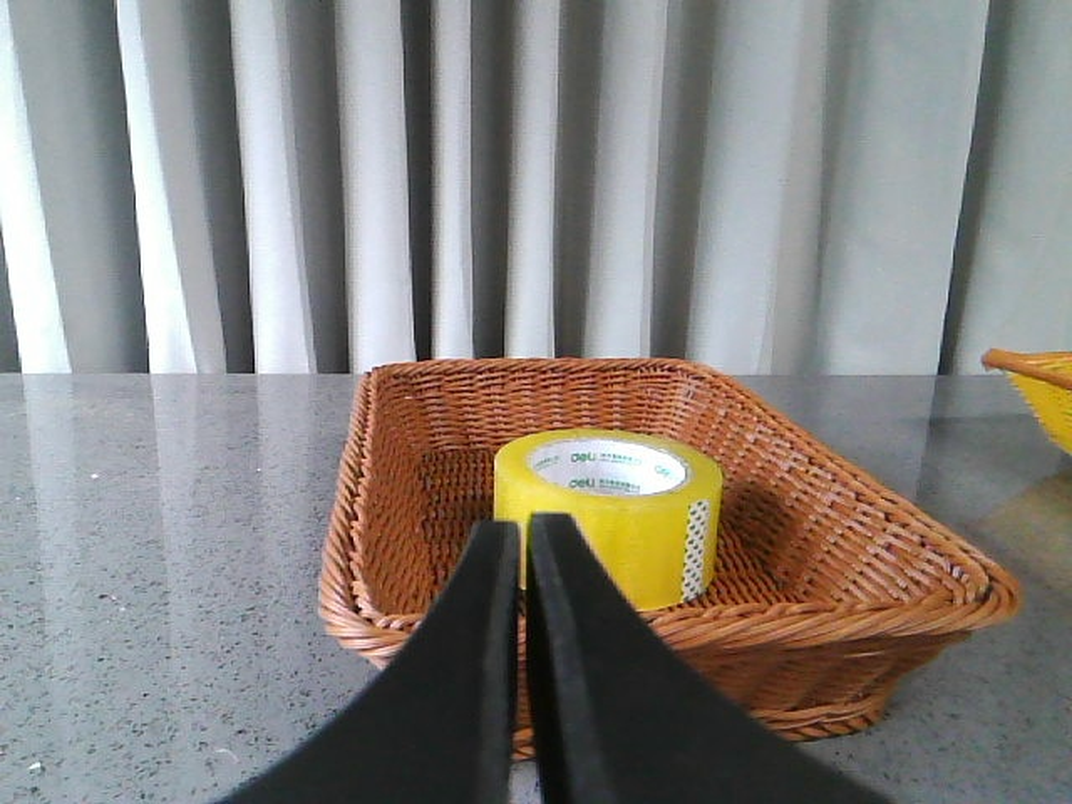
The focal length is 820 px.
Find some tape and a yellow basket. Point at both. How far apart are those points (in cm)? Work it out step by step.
Tape: pixel (657, 540), depth ~ 34.7 cm
Yellow basket: pixel (1041, 376), depth ~ 54.6 cm
Difference across the image ~ 28.7 cm
Depth difference = 54.6 - 34.7 = 19.9 cm
Distance = sqrt(difference across the image**2 + depth difference**2) = sqrt(28.7**2 + 19.9**2) = 34.9 cm
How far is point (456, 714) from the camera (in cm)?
6.4
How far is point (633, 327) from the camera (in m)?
0.74
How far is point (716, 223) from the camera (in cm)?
73.6
